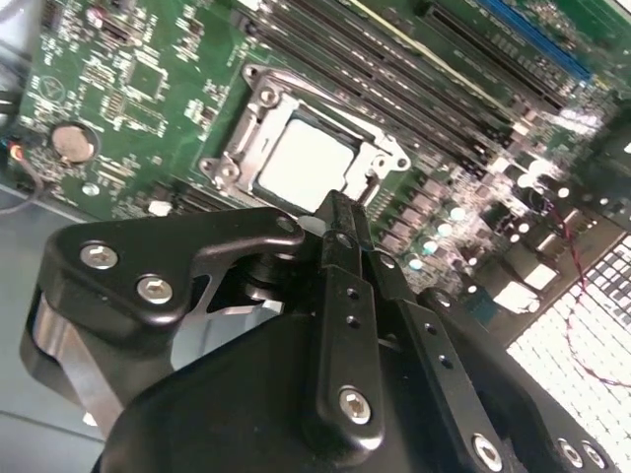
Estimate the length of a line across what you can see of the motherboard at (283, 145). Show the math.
Actual span ~ 31.2 cm
Opposite edges: (24, 145), (591, 145)
Span in pixels = 591 - 24 = 567 px
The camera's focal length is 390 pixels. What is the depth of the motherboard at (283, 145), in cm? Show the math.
Distance from the camera = focal length * actual span / span in pixels = 390 * 31.2 / 567 = 21.5 cm
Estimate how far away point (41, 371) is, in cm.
7.7
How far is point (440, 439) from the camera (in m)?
0.07
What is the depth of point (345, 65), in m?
0.20
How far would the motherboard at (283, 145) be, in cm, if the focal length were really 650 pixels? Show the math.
Distance from the camera = focal length * actual span / span in pixels = 650 * 31.2 / 567 = 35.8 cm
